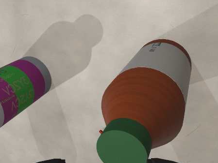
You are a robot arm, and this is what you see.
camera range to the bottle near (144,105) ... 147 millimeters
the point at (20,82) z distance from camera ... 271 millimeters
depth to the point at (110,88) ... 169 millimeters
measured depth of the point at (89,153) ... 351 millimeters
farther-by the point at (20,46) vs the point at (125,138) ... 189 millimeters
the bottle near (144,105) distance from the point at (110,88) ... 32 millimeters
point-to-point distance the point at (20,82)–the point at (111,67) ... 106 millimeters
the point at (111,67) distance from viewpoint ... 283 millimeters
